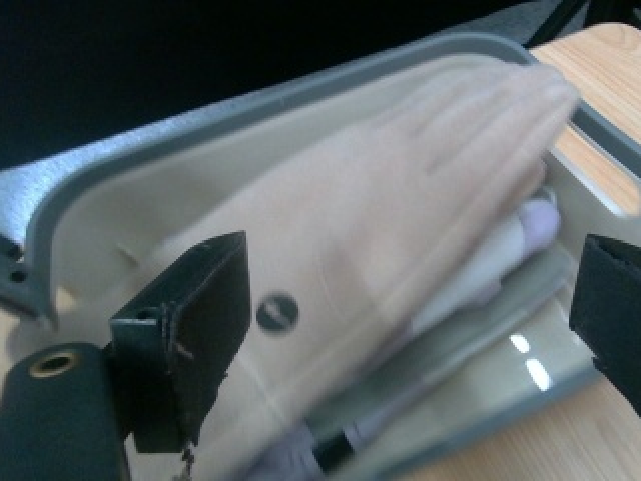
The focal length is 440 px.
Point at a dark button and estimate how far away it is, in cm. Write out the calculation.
Pixel: (277, 309)
Edge pixels: (277, 293), (277, 331)
Apparent size = 331 − 293 = 38 px
Physical size ≈ 1.3 cm
Depth = focal length × physical size / apparent size = 440 × 1.3 / 38 = 15.1 cm
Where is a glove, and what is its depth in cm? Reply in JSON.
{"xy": [365, 231], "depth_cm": 16.6}
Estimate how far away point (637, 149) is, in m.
0.186
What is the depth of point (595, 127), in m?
0.201
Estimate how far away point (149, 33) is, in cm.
92.0
